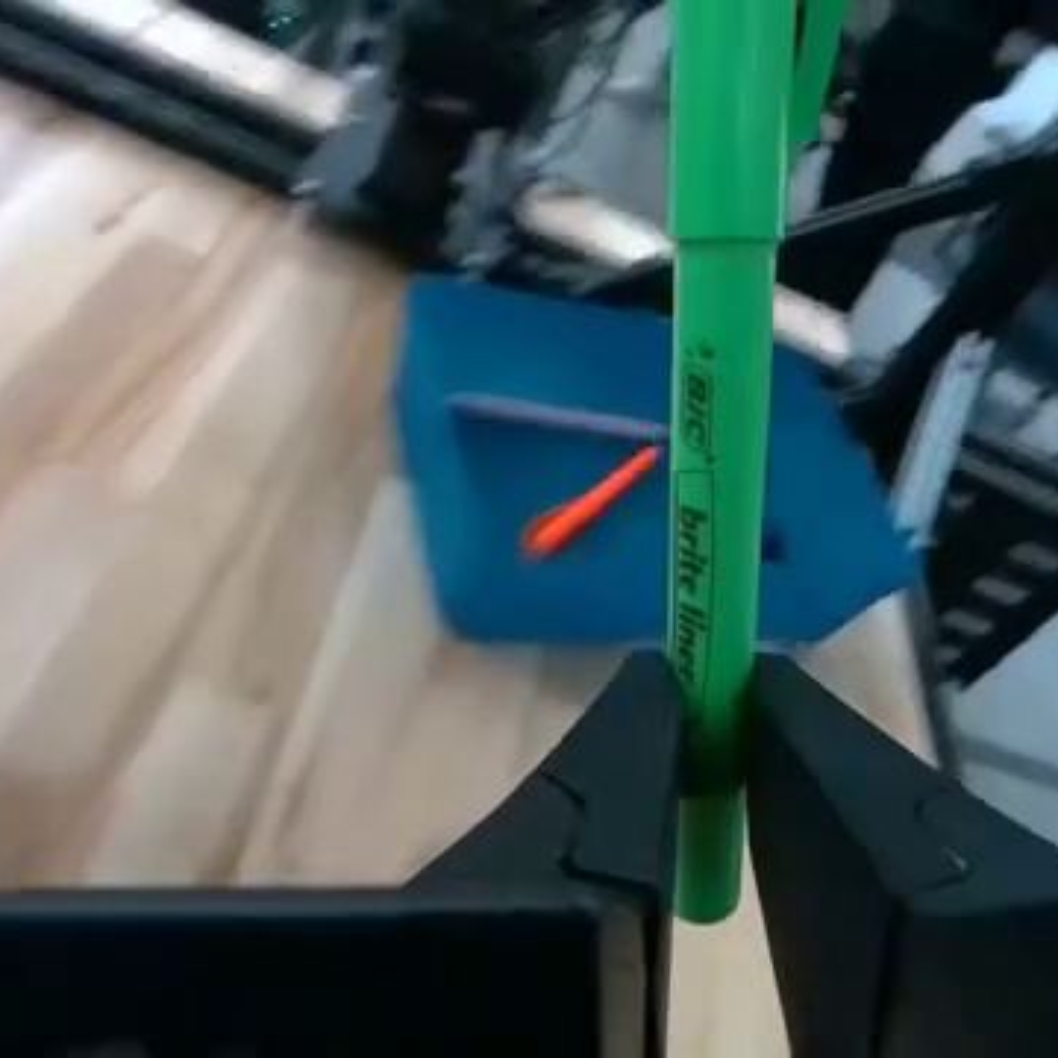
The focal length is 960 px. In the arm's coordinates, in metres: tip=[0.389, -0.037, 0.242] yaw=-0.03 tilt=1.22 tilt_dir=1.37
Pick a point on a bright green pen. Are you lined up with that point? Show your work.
Bright green pen: pixel (706, 442)
Spot straight below the gripper: (726, 703)
Error right in the picture ≈ -0.015 m
Error up in the picture ≈ 0.009 m
Picture right, in the arm's axes = (cos(yaw), sin(yaw)) = (cos(-0.03), sin(-0.03)) = (1.000, -0.030)
Picture up, in the arm's axes = (-sin(yaw), cos(yaw)) = (0.030, 1.000)
Move = error right × picture right + error up × picture up = -0.015 × (1.000, -0.030) + 0.009 × (0.030, 1.000) = (-0.015, 0.009) m
Target = tip + move = (0.389, -0.037) + (-0.015, 0.009) = (0.374, -0.028) m
Distance to move = √((-0.015)² + 0.009²) = 0.017 m
Lined up (within 0.02 m)? 0.017 < 0.02, so yes
